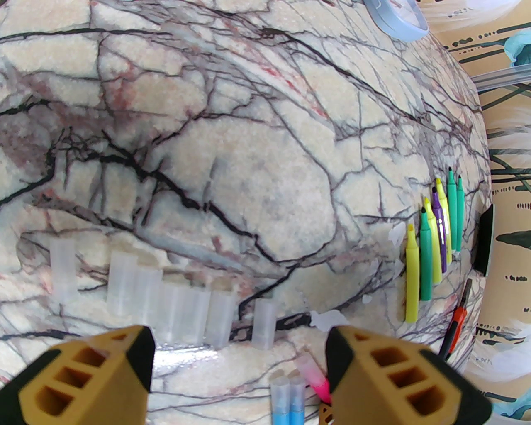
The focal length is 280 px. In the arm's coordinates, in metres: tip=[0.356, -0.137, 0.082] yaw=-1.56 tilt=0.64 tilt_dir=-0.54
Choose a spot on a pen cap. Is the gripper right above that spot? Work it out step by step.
Pen cap: pixel (264, 325)
Going straight down, the gripper lands at: (181, 286)
Offset right in the image ≈ 0.059 m
Offset up in the image ≈ -0.036 m
Image right, in the arm's axes = (cos(yaw), sin(yaw)) = (cos(-1.56), sin(-1.56)) = (0.011, -1.000)
Image up, in the arm's axes = (-sin(yaw), cos(yaw)) = (1.000, 0.011)
Move = offset right · image right + offset up · image up = 0.059 · (0.011, -1.000) + (-0.036) · (1.000, 0.011) = (-0.035, -0.059) m
Target = tip + move = (0.356, -0.137) + (-0.035, -0.059) = (0.321, -0.196) m
Distance to move = √((-0.035)² + (-0.059)²) = 0.069 m
Lined up (within 0.02 m)? 0.069 ≥ 0.02, so no
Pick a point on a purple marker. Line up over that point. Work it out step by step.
Purple marker: pixel (436, 206)
Going straight down, the gripper lands at: (181, 286)
Offset right in the image ≈ 0.297 m
Offset up in the image ≈ 0.054 m
Image right, in the arm's axes = (cos(yaw), sin(yaw)) = (cos(-1.56), sin(-1.56)) = (0.011, -1.000)
Image up, in the arm's axes = (-sin(yaw), cos(yaw)) = (1.000, 0.011)
Move = offset right · image right + offset up · image up = 0.297 · (0.011, -1.000) + 0.054 · (1.000, 0.011) = (0.057, -0.296) m
Target = tip + move = (0.356, -0.137) + (0.057, -0.296) = (0.413, -0.433) m
Distance to move = √(0.057² + (-0.296)²) = 0.301 m
Already lined up (within 0.02 m)? 0.301 ≥ 0.02, so no
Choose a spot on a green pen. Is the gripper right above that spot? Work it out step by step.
Green pen: pixel (426, 262)
Going straight down, the gripper lands at: (181, 286)
Offset right in the image ≈ 0.271 m
Offset up in the image ≈ -0.012 m, ignoring height (the point only appears above the landing spot because of the viewpoint)
Image right, in the arm's axes = (cos(yaw), sin(yaw)) = (cos(-1.56), sin(-1.56)) = (0.011, -1.000)
Image up, in the arm's axes = (-sin(yaw), cos(yaw)) = (1.000, 0.011)
Move = offset right · image right + offset up · image up = 0.271 · (0.011, -1.000) + (-0.012) · (1.000, 0.011) = (-0.009, -0.271) m
Target = tip + move = (0.356, -0.137) + (-0.009, -0.271) = (0.347, -0.408) m
Distance to move = √((-0.009)² + (-0.271)²) = 0.271 m
Lined up (within 0.02 m)? 0.271 ≥ 0.02, so no
